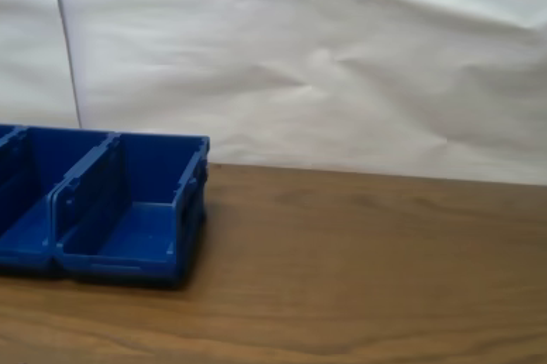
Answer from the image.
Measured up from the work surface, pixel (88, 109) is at 6 cm.
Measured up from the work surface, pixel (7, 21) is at 16 cm.
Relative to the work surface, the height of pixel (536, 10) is 21 cm.
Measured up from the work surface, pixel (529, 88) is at 12 cm.
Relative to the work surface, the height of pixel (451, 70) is 14 cm.
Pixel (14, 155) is 6 cm above the work surface.
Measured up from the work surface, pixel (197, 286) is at 0 cm.
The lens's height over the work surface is 25 cm.
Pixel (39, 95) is 8 cm above the work surface.
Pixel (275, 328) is 0 cm above the work surface.
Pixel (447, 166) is 2 cm above the work surface.
